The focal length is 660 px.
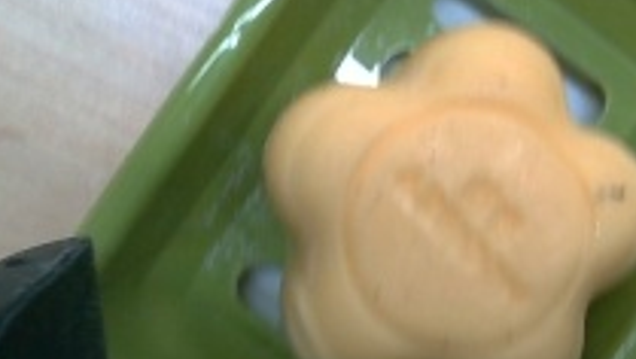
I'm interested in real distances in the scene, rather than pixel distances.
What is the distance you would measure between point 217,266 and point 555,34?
0.282ft

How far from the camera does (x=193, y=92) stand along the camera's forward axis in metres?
0.114

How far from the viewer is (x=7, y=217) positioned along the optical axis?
5.58 inches

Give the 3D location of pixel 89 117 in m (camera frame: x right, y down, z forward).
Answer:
(-0.047, -0.013, 0.143)

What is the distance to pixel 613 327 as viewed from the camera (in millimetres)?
120

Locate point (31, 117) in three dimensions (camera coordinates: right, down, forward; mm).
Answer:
(-59, -13, 143)

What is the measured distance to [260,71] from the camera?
0.119 metres

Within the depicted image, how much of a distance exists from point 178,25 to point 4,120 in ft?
0.134

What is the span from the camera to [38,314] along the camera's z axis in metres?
0.072

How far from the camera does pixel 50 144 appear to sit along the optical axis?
142 millimetres

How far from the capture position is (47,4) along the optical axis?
0.144 m

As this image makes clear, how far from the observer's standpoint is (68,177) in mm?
142

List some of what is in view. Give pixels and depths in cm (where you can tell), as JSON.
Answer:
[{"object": "green soap dish", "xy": [217, 187], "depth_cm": 12.9}, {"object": "orange flower-shaped soap", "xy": [457, 217]}]

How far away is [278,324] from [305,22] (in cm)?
5.9
